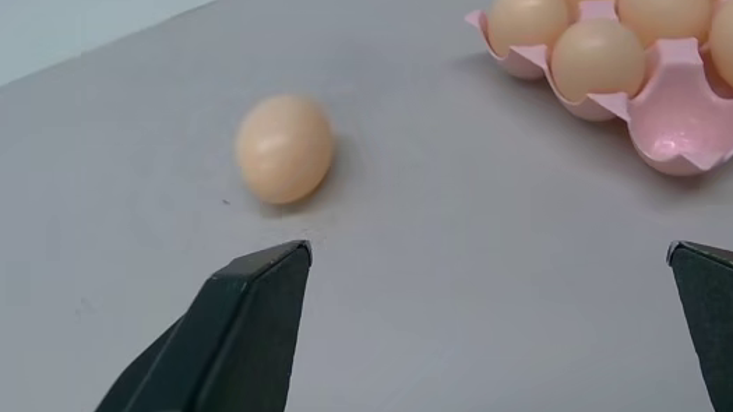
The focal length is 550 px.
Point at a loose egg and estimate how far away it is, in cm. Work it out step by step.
Location: (285, 148)
Endpoints: (266, 98), (304, 198)
Apparent span = sqrt((304 - 266)^2 + (198 - 98)^2) = 107 px
Actual span: about 4.2 cm
Distance = focal length * actual span / apparent span = 550 * 4.2 / 107 = 21.6 cm
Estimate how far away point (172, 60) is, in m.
0.295
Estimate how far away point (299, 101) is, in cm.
22.1
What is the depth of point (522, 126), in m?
0.250
